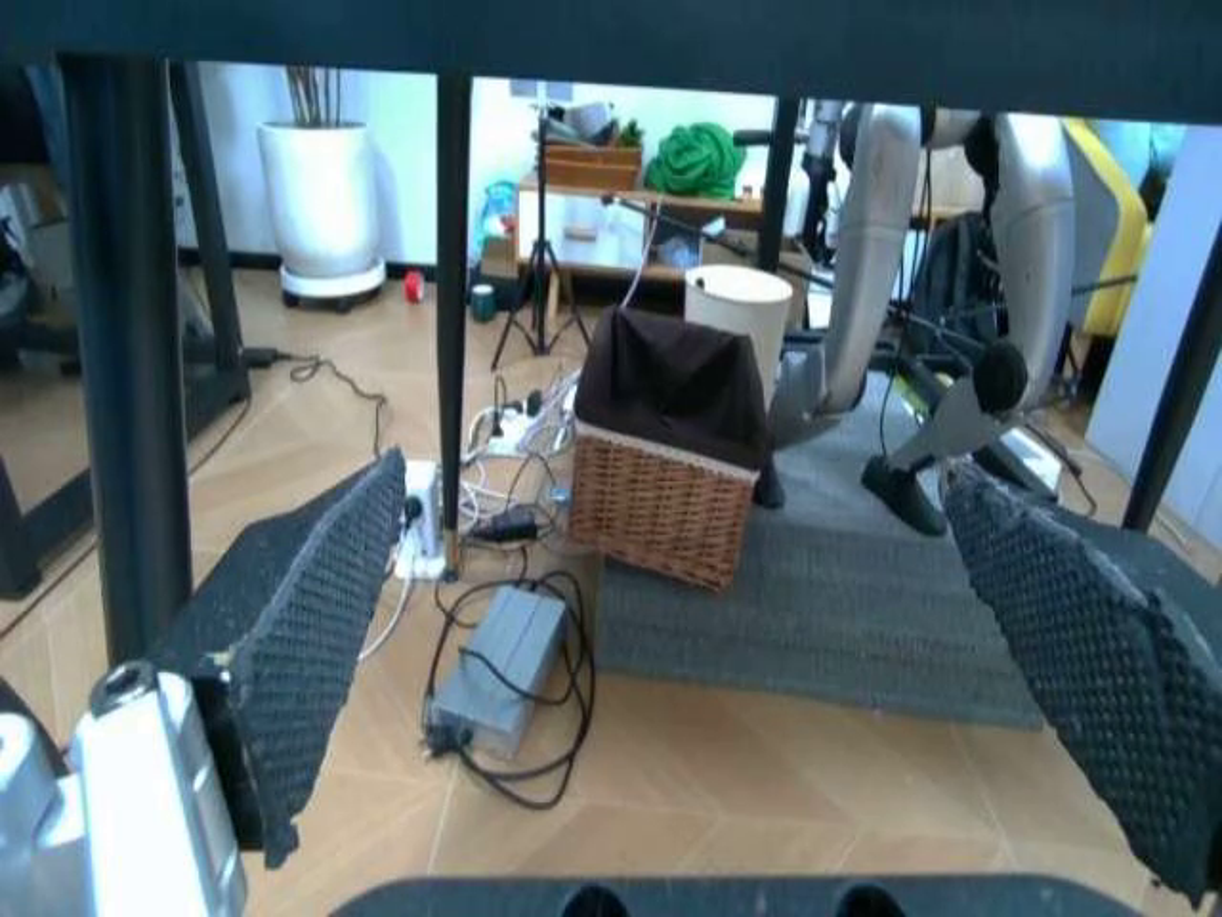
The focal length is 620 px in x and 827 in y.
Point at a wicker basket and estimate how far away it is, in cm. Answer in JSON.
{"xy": [659, 507], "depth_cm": 101.9}
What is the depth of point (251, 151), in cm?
251.8
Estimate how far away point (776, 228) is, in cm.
176.6
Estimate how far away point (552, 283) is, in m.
2.343
